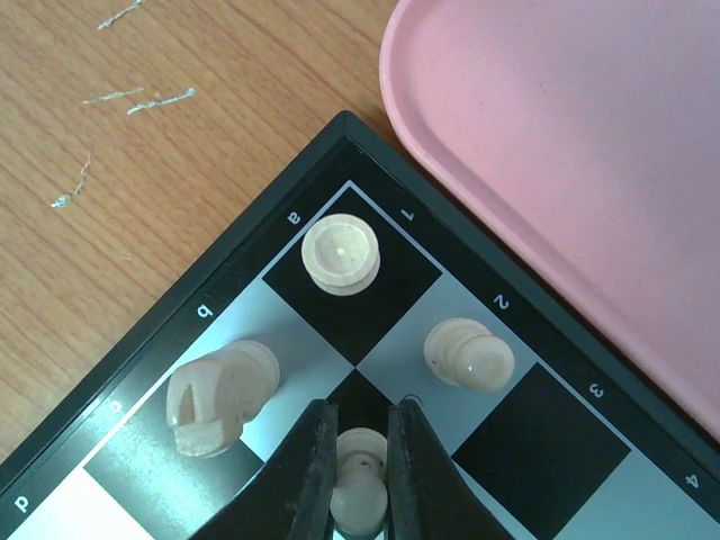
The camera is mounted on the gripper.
Query: What's the depth of the surface at (249, 416) in this frame?
Result: ~3.4 inches
Query: At what distance from the camera does the surface at (619, 290) appear?
Result: ~4.8 inches
Query: I'd like the distance from the camera to the surface at (350, 60).
Result: ~5.0 inches
Query: Say the depth of the surface at (363, 18).
Result: ~5.1 inches
Query: How far into the scene is the surface at (657, 129), counting from the camera?
Result: ~4.9 inches
Query: Could you tell me how far apart the surface at (363, 18) and the surface at (657, 129) really are?
Result: ~3.6 inches
